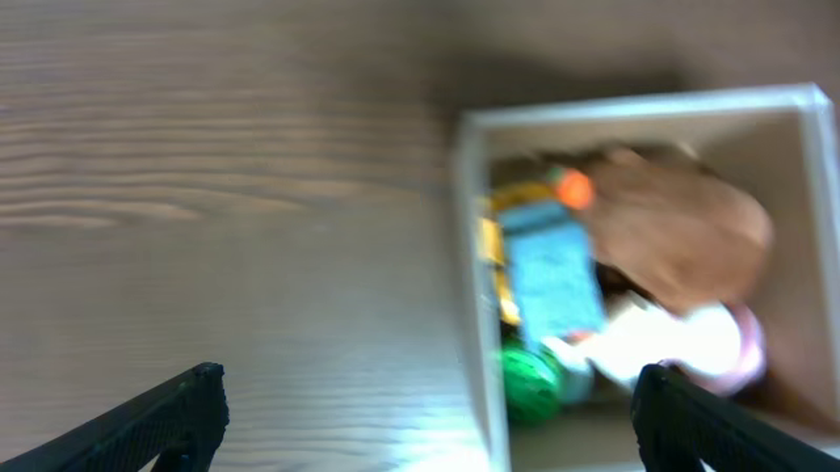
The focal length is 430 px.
in-plane offset from the gripper's centerline to the box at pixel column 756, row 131 (cm): 20.0 to the right; 1.8 up
fingertip-to-plush toy at pixel column 680, row 230 distance (cm): 19.7
the round green toy at pixel column 532, row 373 left-right relation to gripper: right
remaining stroke from fingertips to the box (cm): 18.5
the round green toy at pixel column 532, row 373 distance from lens (cm): 27.4
